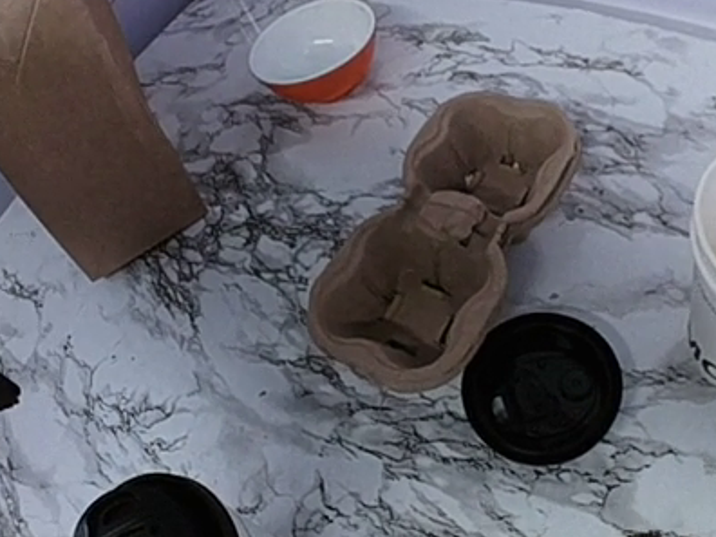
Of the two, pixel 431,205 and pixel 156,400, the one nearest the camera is pixel 431,205.
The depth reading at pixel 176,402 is 427 mm.
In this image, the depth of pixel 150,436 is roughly 418 mm.
